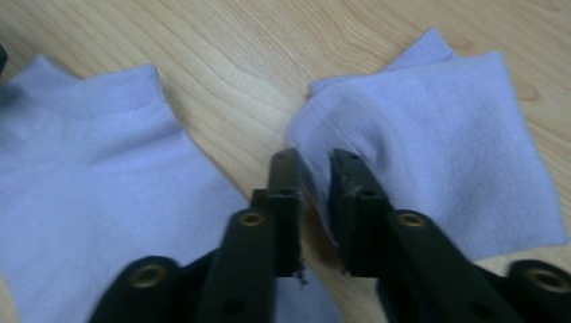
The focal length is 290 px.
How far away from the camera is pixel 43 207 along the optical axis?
4.29 inches

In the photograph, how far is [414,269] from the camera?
0.182 feet

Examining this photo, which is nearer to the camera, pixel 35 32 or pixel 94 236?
pixel 94 236

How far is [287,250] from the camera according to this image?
76mm

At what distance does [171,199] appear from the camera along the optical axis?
11.4 cm

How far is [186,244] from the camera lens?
10.2 centimetres

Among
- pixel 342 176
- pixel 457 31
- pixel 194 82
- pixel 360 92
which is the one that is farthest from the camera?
pixel 457 31

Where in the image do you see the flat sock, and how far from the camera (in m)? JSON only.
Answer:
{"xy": [94, 195], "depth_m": 0.112}

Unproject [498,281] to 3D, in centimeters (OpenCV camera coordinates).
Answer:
(4.3, 2.4, 5.8)

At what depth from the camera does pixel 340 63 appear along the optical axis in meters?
0.145

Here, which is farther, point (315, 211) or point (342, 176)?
point (315, 211)

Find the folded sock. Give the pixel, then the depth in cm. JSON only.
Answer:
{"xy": [445, 154], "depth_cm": 9.1}

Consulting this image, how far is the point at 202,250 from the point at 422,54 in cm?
12.7

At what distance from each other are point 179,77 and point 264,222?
3.77 inches

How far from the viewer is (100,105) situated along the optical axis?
11.4 cm

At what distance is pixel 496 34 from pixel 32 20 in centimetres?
23.7

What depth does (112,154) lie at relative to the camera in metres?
0.115

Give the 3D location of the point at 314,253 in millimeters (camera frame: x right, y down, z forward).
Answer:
(12, 37, 116)

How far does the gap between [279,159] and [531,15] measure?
0.593 feet
